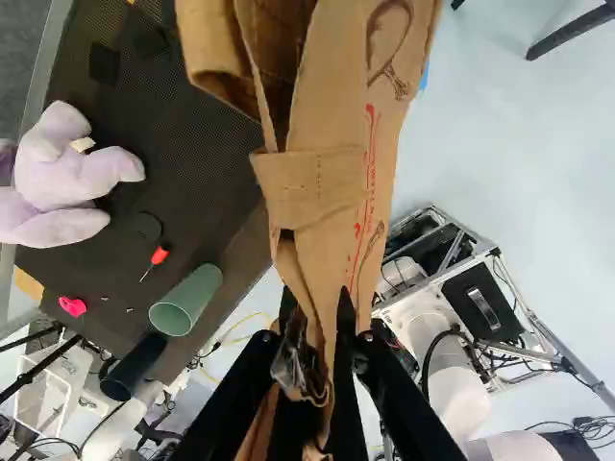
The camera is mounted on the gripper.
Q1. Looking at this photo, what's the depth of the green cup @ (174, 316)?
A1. The green cup @ (174, 316) sits about 50.5 cm away.

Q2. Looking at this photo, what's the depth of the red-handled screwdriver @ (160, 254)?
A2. The red-handled screwdriver @ (160, 254) sits about 57.8 cm away.

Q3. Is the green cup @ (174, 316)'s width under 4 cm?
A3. No

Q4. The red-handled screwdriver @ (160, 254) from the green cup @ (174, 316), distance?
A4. Close to 17.2 cm.

